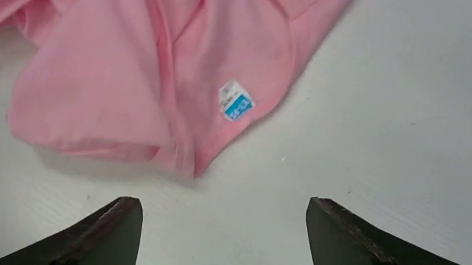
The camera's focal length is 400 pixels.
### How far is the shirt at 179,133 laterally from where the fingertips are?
1.2 in left.

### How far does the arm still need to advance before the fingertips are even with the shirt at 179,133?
Approximately 4.2 in.

